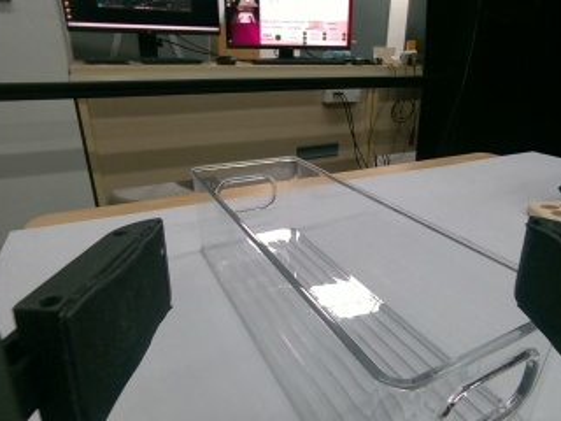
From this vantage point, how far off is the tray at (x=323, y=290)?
0.279 m
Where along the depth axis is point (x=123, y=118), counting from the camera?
1.356 m
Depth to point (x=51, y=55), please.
1.187 m
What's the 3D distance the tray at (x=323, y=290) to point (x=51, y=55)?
1.278 m
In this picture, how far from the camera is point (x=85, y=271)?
0.070 m
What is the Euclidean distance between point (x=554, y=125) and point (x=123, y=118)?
1.560 m
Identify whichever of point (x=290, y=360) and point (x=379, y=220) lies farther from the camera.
Point (x=379, y=220)
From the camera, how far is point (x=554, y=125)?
1.341 m
